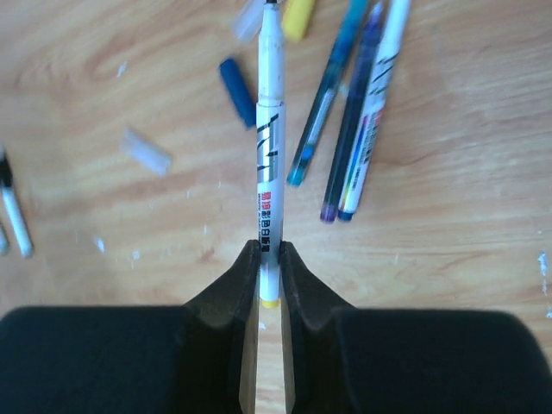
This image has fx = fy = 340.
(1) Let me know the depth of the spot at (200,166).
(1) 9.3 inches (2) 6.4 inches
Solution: 1
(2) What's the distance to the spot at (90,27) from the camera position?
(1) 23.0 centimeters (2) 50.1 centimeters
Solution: 1
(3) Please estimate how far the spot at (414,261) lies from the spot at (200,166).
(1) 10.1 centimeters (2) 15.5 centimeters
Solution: 2
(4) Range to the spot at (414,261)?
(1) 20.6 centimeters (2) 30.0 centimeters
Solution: 1
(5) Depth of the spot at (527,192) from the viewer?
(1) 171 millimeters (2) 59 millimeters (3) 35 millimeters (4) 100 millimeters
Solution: 1
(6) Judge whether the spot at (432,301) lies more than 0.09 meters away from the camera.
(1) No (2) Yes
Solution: 2
